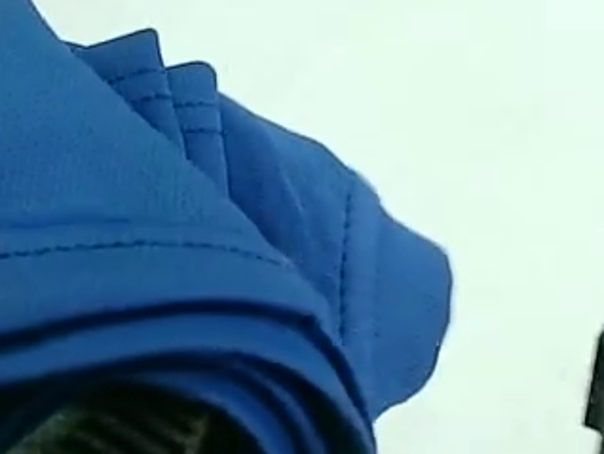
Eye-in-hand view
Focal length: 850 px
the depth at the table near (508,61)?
0.322 m
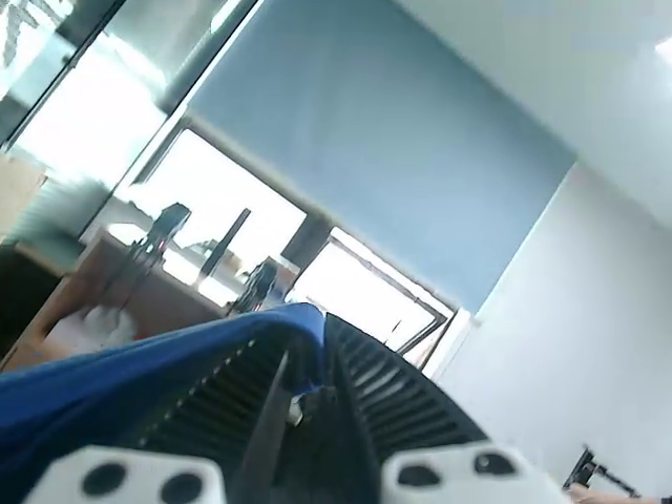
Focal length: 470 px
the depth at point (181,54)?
2.457 m
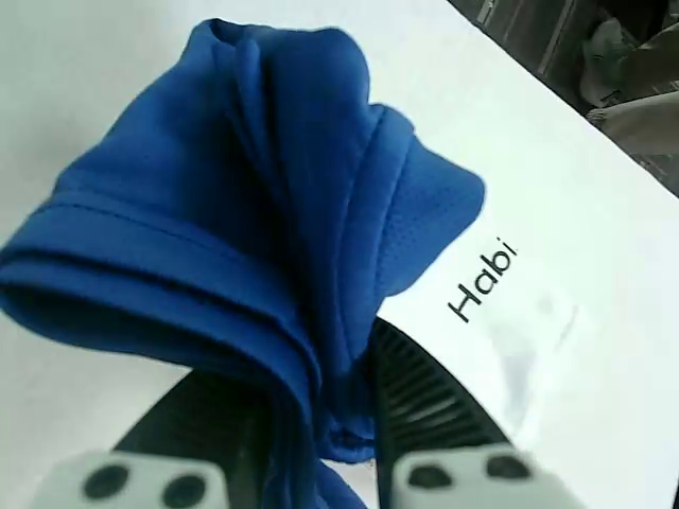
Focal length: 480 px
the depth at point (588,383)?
0.402 m
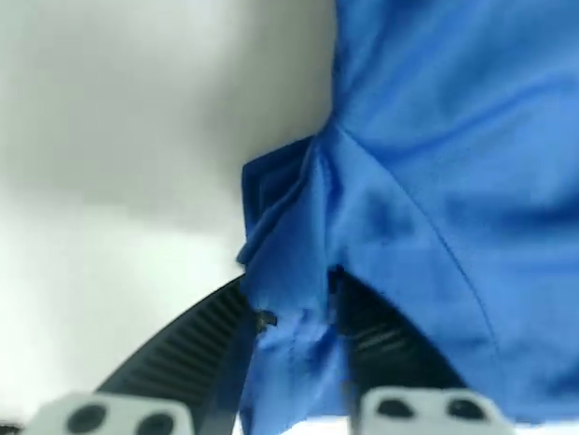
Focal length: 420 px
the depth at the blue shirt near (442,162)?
0.125 m
